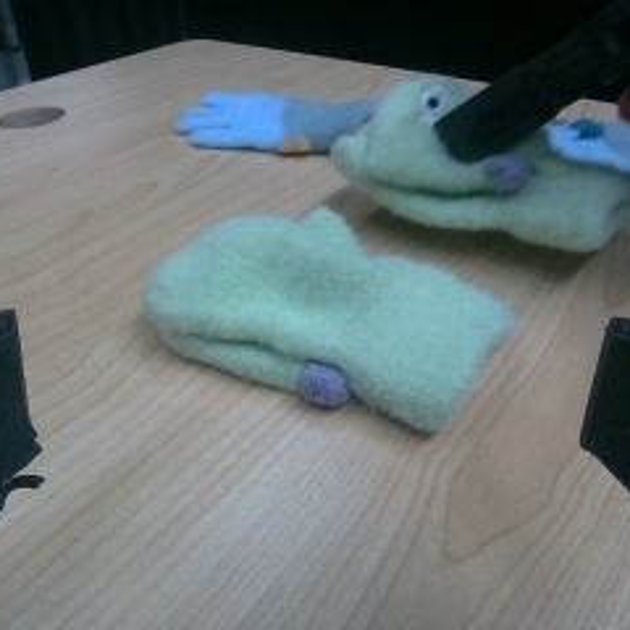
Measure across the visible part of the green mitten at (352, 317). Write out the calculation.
Real span ≈ 10.5 cm
Edge pixels: (174, 252), (479, 364)
Span in the image = √((479 − 174)² + (364 − 252)²) = 325 px
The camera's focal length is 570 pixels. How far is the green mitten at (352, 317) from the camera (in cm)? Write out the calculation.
Depth = focal length × real span ÷ span in the image = 570 × 10.5 ÷ 325 = 18.4 cm
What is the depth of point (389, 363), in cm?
16.4
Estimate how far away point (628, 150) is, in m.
0.290
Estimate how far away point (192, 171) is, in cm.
32.2
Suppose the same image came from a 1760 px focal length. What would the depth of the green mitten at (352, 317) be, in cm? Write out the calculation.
Depth = focal length × real span ÷ span in the image = 1760 × 10.5 ÷ 325 = 56.9 cm
